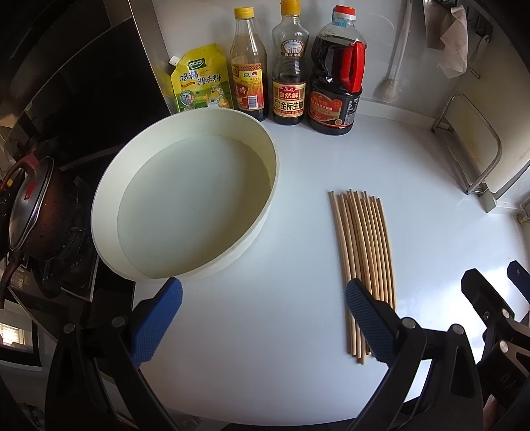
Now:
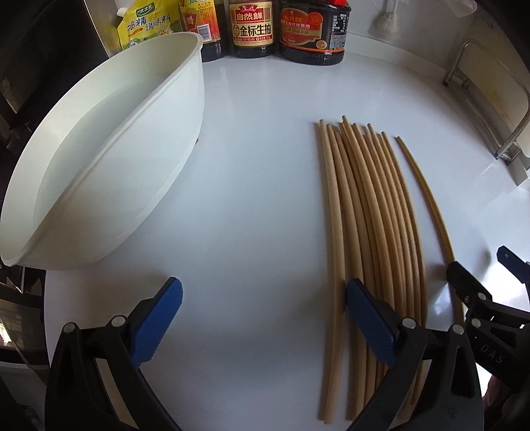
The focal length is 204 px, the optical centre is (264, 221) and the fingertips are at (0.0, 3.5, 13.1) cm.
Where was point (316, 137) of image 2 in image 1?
[330, 205]
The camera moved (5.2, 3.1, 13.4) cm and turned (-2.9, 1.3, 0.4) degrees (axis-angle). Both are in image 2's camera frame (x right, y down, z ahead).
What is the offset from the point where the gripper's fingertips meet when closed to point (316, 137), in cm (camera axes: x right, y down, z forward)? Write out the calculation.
Same point in image 1: (330, 205)
Lens distortion: too large to triangulate
Depth ≈ 16.2 cm
Right of the camera ≈ 4.5 cm
Down from the camera ≈ -7.3 cm
Offset = (right, down, depth) − fingertips = (4.5, -7.3, 16.2) − (0.0, 3.5, 13.1) = (4.5, -10.8, 3.1) cm
Is that point where the fingertips would close? no
